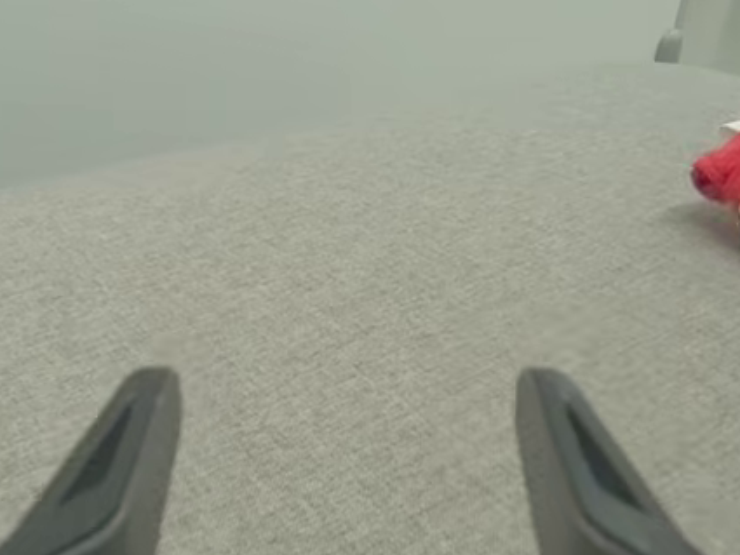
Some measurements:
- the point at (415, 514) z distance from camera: 19 cm
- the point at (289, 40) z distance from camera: 79 cm
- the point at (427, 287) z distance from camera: 27 cm
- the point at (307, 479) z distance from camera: 19 cm
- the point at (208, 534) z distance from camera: 18 cm
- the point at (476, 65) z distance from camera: 96 cm
